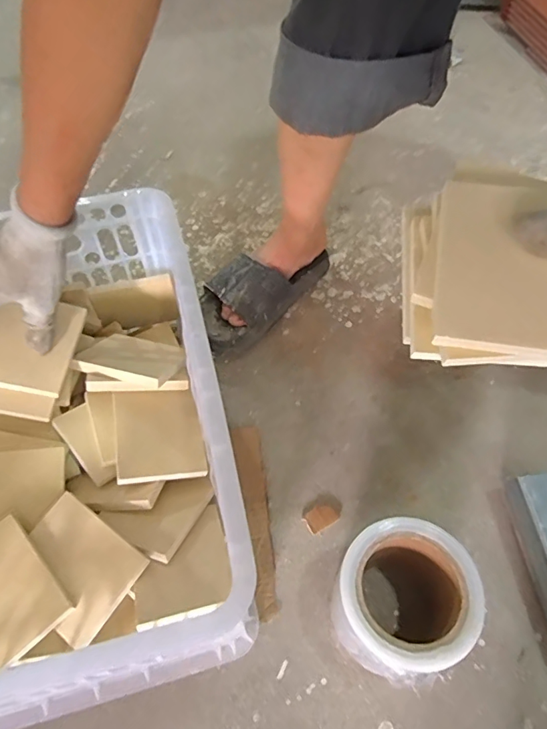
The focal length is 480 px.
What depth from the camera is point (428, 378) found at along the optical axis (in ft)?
2.017

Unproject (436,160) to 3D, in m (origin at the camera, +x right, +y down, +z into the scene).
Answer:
(0.305, -0.379, 0.890)

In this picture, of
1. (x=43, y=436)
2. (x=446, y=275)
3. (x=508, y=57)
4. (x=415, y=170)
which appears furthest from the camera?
(x=508, y=57)

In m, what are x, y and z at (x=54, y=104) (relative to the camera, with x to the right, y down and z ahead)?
(-0.148, -0.175, 0.323)

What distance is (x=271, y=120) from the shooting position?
967 mm

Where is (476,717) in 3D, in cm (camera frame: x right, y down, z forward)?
(17.4, 30.2, 40.9)

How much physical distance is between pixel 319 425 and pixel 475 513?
19.2cm

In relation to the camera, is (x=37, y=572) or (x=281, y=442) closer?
(x=37, y=572)

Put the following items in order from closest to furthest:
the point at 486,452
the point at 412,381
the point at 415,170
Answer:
the point at 486,452, the point at 412,381, the point at 415,170

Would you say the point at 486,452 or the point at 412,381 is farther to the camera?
the point at 412,381

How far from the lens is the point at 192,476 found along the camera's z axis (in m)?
0.444

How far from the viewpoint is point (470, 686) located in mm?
420

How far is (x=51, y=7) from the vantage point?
0.285 meters

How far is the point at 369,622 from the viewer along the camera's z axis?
363 mm

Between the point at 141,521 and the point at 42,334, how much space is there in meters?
0.195

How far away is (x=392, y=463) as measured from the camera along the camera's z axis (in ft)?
1.799

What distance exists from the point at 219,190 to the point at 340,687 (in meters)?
0.754

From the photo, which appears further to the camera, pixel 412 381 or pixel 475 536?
pixel 412 381

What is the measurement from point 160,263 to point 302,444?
0.279m

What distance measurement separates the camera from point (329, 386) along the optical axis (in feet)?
1.983

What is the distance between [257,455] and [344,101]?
376mm

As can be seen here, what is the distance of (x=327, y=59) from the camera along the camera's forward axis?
0.424m

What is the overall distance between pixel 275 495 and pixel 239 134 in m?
0.745
